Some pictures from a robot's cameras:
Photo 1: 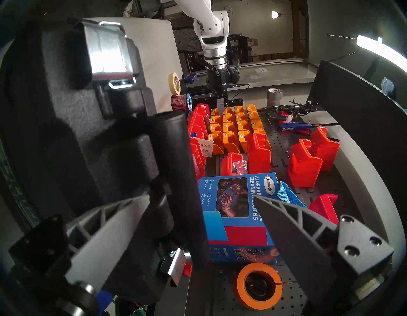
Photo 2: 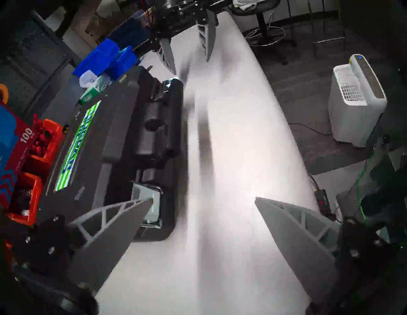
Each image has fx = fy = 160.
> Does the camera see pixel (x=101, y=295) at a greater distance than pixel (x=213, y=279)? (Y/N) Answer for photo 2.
Y
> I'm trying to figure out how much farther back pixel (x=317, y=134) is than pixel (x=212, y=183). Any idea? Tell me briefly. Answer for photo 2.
0.797 meters, approximately.
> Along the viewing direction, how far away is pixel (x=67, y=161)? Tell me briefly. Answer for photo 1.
The camera is 0.076 meters from pixel (x=67, y=161).
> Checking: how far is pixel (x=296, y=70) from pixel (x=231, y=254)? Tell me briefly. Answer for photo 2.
About 1.715 meters apart.
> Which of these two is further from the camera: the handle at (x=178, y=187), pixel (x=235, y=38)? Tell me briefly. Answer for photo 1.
My answer is pixel (x=235, y=38).
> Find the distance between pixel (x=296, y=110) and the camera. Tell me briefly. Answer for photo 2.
Looks like 1.151 meters.
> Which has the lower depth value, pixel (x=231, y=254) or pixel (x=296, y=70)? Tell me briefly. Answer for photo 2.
Pixel (x=231, y=254) is nearer the lens.
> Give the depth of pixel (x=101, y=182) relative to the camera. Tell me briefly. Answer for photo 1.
Somewhere near 0.087 meters.
